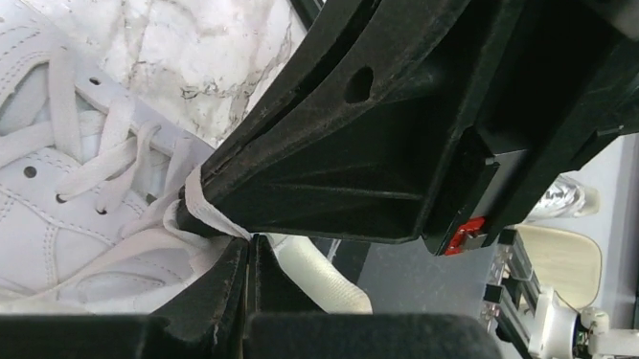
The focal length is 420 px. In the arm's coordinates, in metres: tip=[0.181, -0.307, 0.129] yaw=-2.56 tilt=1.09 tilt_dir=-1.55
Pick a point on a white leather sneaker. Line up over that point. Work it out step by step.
White leather sneaker: pixel (20, 159)
Where the gripper would land: (107, 220)
Offset right in the picture: about -0.062 m
Offset up in the picture: about 0.030 m
Picture right, in the arm's axes = (cos(yaw), sin(yaw)) = (cos(-2.56), sin(-2.56)) = (-0.836, -0.549)
Picture up, in the arm's axes = (-sin(yaw), cos(yaw)) = (0.549, -0.836)
Move = offset right * picture right + offset up * picture up = -0.062 * (-0.836, -0.549) + 0.030 * (0.549, -0.836) = (0.068, 0.009) m
Target = tip + move = (0.181, -0.307) + (0.068, 0.009) = (0.249, -0.298) m
Length of the move = sqrt(0.068^2 + 0.009^2) = 0.069 m
Lined up before the move (within 0.02 m)? 0.069 >= 0.02, so no
